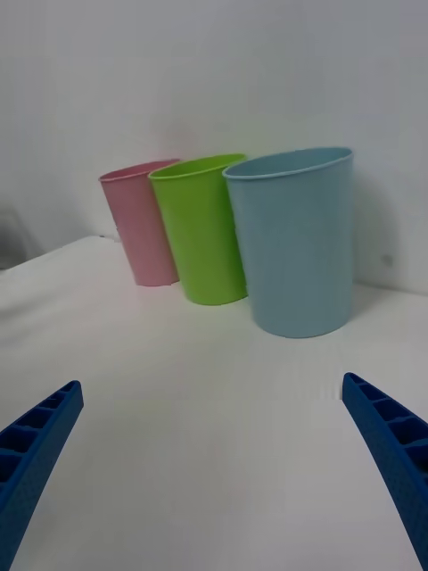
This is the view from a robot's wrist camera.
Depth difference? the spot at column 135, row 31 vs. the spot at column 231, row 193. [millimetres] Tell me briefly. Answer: Around 217 millimetres, I think.
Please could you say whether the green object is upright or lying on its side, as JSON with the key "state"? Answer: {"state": "upright"}
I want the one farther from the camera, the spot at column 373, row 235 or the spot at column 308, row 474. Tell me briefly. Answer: The more distant is the spot at column 373, row 235.
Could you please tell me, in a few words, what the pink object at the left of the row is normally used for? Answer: Holding things or waste
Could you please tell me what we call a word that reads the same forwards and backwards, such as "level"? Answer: It is called a palindrome.
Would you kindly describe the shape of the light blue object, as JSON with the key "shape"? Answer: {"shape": "tapered cylinder, wider at the top"}
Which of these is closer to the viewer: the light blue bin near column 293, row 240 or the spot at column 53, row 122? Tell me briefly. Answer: It looks like the light blue bin near column 293, row 240 is nearer.
